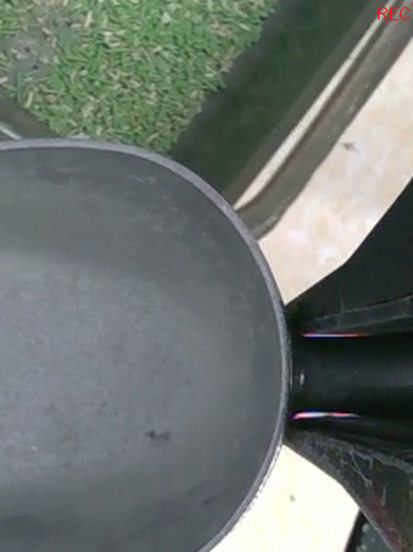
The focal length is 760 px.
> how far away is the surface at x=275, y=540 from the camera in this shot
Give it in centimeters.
around 42.8 centimeters
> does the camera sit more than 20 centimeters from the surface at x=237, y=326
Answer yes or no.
no
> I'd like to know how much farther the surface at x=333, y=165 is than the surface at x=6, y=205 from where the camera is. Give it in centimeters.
around 26.8 centimeters
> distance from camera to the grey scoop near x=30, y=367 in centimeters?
around 14.7 centimeters
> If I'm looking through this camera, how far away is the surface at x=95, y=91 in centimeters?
around 34.5 centimeters
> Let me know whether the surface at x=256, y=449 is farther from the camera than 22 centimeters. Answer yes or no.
no
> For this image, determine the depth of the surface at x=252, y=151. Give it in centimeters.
around 33.1 centimeters
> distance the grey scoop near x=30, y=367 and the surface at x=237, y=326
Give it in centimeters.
around 4.2 centimeters
